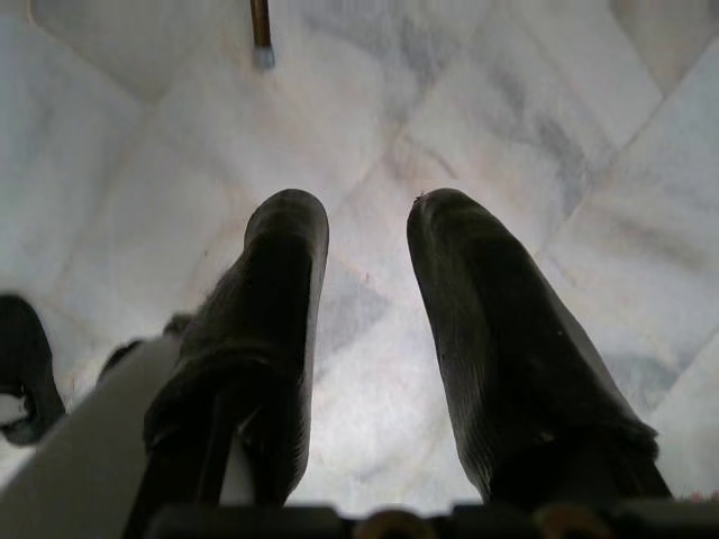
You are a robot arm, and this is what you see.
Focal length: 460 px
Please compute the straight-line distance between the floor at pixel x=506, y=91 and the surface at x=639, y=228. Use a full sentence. A straight line from the floor at pixel x=506, y=91 to the surface at x=639, y=228 would be 308 mm long.
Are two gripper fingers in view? Yes, two gripper fingers reach in from the bottom of the view.
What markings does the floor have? Grey marble-like veins and patches
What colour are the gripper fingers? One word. Black
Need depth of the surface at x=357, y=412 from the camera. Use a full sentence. Seen from the camera, the surface at x=357, y=412 lies at a depth of 680 mm.
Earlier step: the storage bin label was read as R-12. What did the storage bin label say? It said R-12
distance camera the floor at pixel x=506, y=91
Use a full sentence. The estimated depth of the floor at pixel x=506, y=91 from the camera is 679 mm.
